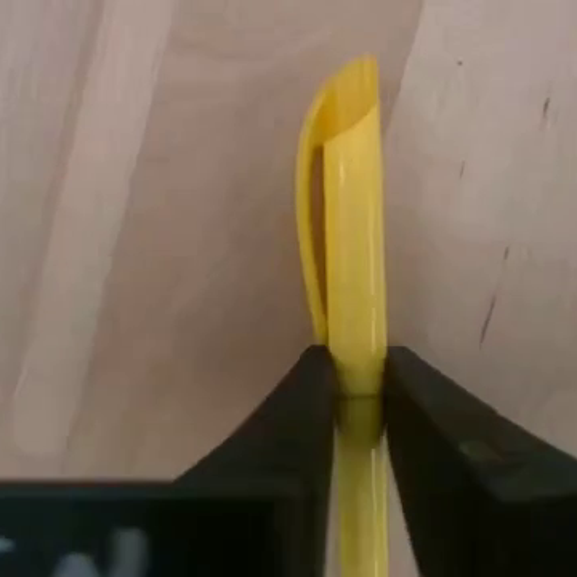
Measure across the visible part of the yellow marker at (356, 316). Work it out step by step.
True size ≈ 1.6 cm
Endpoints: (310, 318), (386, 316)
Size in the image = √((386 − 310)² + (318 − 316)²) = 76 px
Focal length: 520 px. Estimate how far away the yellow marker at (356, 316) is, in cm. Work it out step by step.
Distance = focal length × true size / size in the image = 520 × 1.6 / 76 = 10.9 cm
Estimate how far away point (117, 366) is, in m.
0.115
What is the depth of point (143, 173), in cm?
11.0
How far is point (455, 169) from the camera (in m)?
0.114
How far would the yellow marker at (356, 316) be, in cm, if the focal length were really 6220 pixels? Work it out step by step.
Distance = focal length × true size / size in the image = 6220 × 1.6 / 76 = 130.9 cm
